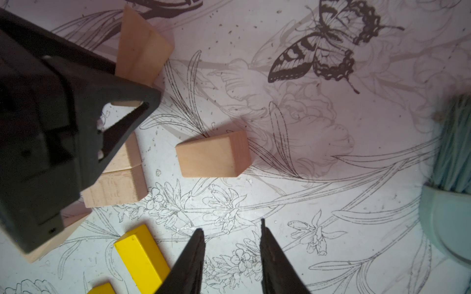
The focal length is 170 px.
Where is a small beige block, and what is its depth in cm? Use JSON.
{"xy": [215, 156], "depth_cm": 12.8}
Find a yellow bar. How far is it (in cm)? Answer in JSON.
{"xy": [136, 247], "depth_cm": 15.7}
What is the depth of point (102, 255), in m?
0.186
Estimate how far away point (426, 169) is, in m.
0.124
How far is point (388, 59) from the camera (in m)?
0.117
